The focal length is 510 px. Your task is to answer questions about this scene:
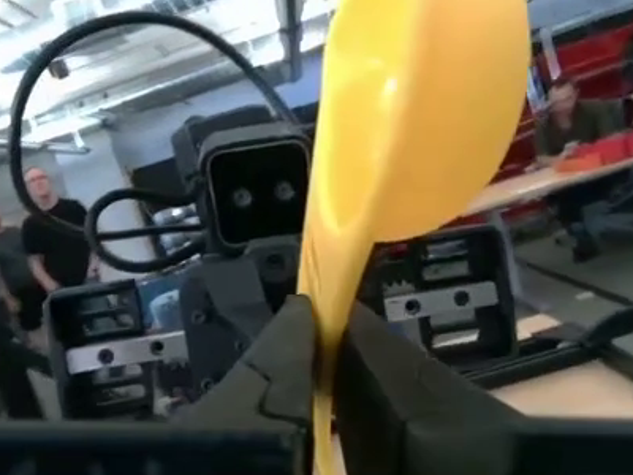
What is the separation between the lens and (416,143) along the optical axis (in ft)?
0.262

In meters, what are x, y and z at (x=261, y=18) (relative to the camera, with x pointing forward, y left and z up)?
(4.170, 0.458, 1.812)

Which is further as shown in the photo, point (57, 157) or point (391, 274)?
point (57, 157)

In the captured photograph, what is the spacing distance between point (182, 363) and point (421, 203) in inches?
5.90

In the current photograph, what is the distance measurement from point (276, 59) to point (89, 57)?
5.588 ft

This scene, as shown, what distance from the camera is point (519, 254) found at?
4.320 m

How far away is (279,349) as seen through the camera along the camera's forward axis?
0.256ft

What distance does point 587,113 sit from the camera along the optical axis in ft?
10.910

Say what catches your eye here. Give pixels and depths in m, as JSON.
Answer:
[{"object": "bowl", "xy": [420, 83], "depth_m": 0.075}]

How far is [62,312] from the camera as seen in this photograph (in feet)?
0.644

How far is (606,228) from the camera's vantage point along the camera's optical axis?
376.6 cm

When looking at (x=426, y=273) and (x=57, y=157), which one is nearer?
(x=426, y=273)

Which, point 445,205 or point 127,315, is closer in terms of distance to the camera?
point 445,205

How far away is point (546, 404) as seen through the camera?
59.7 centimetres

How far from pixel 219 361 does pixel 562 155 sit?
3341 millimetres

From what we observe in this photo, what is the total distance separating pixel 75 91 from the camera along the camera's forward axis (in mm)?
4450

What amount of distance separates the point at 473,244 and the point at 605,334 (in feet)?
1.780

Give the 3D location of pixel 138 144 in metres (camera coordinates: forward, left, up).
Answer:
(4.650, 1.677, 0.869)
